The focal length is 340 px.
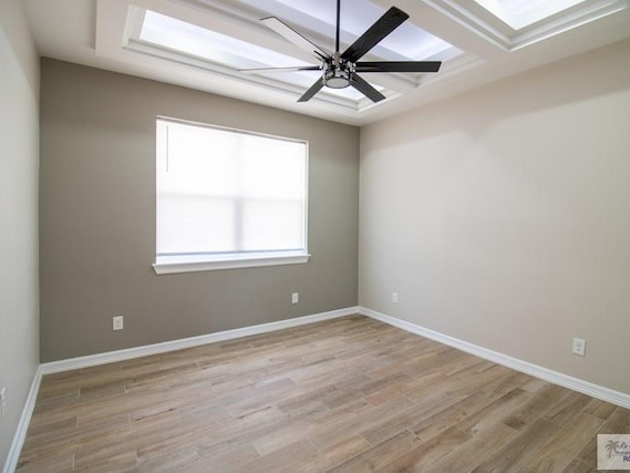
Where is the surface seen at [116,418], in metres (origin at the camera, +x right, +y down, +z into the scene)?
(-1.31, 1.20, 2.26)

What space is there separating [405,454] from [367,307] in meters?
2.75

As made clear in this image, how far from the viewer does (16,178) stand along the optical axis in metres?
2.05

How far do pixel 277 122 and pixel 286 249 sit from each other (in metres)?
1.52

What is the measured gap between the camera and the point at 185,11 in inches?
83.6

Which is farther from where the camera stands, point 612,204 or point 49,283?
point 49,283

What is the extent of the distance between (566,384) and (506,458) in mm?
1221

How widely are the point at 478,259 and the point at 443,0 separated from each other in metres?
2.26

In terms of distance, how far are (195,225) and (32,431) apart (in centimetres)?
199

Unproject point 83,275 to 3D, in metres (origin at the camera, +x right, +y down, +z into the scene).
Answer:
(-2.00, 0.34, 2.97)

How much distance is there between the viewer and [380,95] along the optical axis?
2.46 m

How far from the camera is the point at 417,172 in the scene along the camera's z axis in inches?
152

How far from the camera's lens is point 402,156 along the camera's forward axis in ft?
13.3

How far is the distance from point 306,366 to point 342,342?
0.67 metres

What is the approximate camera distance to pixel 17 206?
2087 mm

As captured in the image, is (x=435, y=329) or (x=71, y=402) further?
(x=435, y=329)

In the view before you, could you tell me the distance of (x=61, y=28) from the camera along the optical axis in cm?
236

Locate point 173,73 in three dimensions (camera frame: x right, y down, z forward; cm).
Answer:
(-126, -145, 302)

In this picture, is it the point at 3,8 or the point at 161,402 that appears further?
the point at 161,402

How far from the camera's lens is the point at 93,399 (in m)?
2.48

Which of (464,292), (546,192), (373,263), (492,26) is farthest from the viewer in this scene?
(373,263)

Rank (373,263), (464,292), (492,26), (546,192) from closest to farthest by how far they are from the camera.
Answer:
(492,26) < (546,192) < (464,292) < (373,263)

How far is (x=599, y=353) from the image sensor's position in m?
2.48
